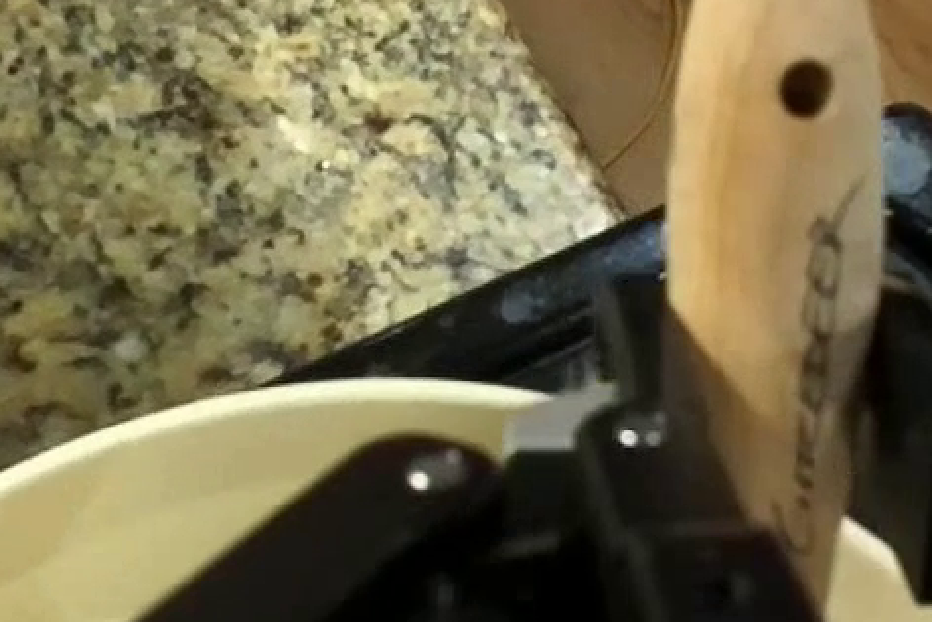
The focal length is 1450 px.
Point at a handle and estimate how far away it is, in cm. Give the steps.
Position in the image: (778, 220)
Edges: (668, 241), (881, 241)
Apparent span = 881 - 668 = 213 px
Actual span ~ 2.2 cm
Distance = focal length * actual span / apparent span = 1450 * 2.2 / 213 = 15.0 cm
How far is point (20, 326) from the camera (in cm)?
37.9
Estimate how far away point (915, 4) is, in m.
1.57
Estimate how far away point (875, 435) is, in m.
0.15
